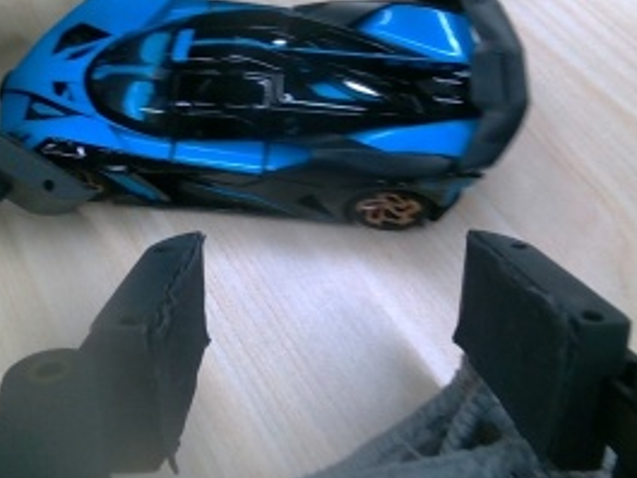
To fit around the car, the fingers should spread six centimetres.
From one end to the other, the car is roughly fourteen centimetres.
